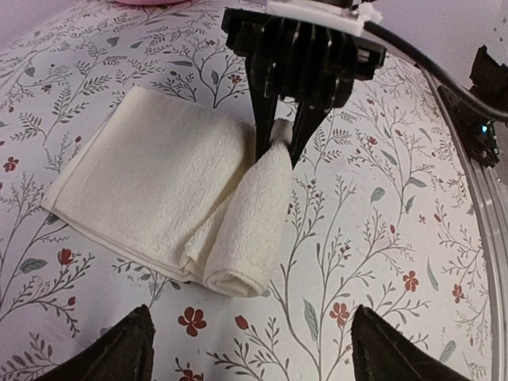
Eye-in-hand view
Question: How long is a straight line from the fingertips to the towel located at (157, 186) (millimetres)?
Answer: 118 millimetres

